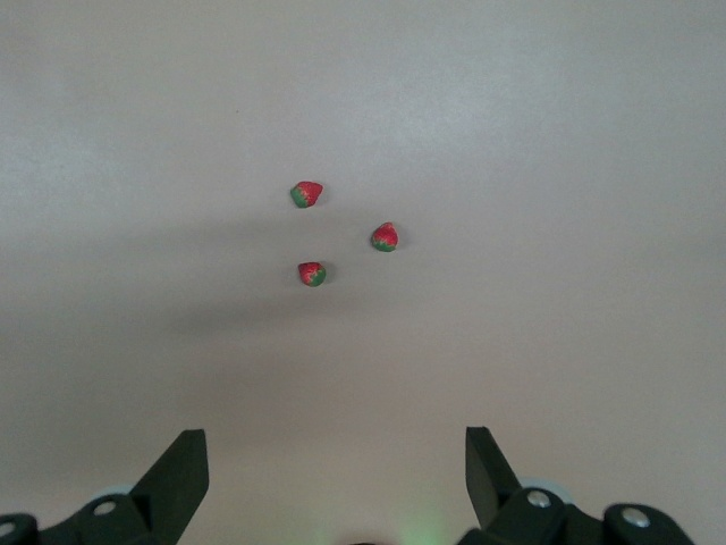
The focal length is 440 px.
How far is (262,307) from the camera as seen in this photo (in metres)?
0.61

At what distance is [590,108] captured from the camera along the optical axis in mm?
544

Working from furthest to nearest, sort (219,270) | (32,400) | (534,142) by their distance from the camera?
(32,400)
(219,270)
(534,142)

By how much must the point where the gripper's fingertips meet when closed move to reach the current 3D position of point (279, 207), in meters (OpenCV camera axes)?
(-0.102, -0.148, 0.413)

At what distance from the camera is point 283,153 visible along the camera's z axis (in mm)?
559

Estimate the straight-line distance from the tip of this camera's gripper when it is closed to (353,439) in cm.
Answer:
53.1

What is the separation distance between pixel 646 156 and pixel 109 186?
697 mm

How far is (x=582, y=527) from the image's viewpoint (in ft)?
0.33

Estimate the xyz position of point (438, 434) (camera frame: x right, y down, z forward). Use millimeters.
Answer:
(109, 240, 657)

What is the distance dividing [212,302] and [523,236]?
1.427 ft

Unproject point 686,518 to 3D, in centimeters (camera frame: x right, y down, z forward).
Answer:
(51.1, 38.8, 69.4)

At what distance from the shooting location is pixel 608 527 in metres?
0.10

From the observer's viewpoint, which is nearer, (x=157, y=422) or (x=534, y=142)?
(x=534, y=142)

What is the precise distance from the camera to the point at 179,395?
646mm

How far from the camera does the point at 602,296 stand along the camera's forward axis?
1.989 feet

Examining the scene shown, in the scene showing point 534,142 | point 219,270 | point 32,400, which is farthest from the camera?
point 32,400

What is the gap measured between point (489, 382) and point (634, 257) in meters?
0.26

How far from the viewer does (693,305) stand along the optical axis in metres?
0.61

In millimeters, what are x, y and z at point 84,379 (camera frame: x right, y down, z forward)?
(-415, 156, 641)

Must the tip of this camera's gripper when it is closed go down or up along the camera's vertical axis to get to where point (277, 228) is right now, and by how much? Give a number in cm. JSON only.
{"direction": "up", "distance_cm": 12.0}

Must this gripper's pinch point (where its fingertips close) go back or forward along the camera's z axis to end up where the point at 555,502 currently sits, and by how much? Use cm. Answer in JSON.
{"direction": "back", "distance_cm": 6.1}

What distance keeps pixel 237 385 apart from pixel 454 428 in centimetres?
32.7

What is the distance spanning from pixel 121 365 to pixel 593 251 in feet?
2.25

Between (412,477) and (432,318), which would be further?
(412,477)

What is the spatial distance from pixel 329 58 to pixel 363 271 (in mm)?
271

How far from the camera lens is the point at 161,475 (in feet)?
0.39

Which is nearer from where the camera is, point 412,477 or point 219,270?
point 219,270
